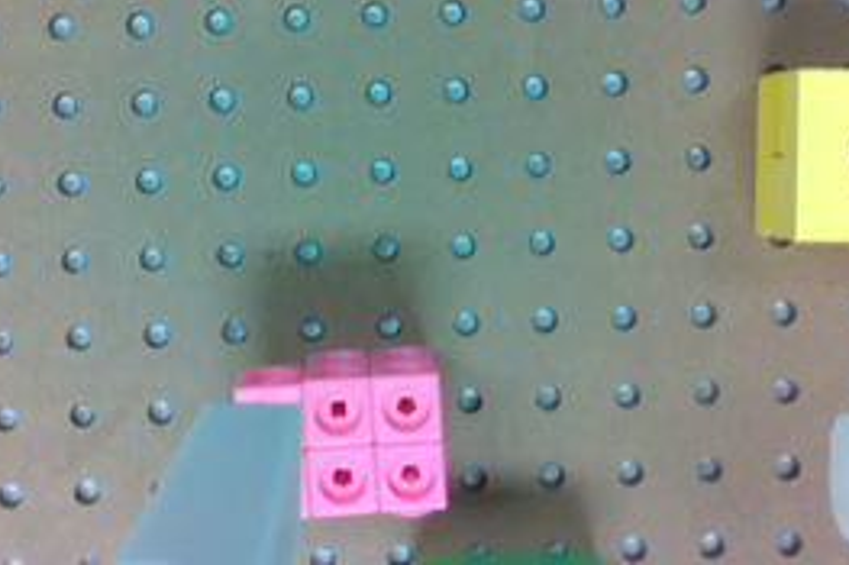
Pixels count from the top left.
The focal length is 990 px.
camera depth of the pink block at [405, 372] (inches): 11.0
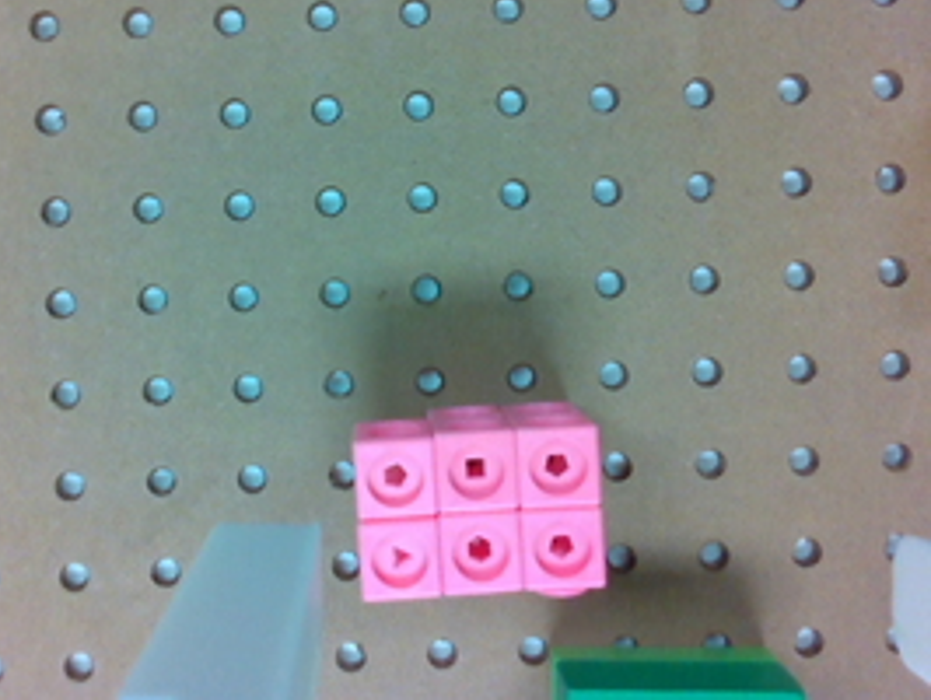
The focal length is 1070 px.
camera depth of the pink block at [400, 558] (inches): 10.0
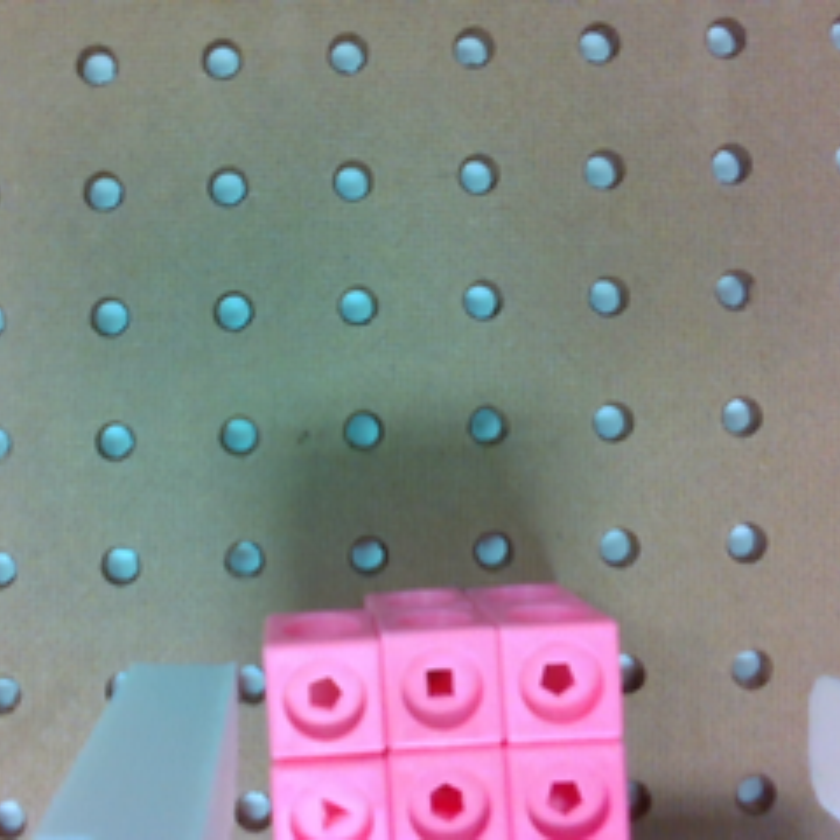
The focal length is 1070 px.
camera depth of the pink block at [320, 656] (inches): 6.8
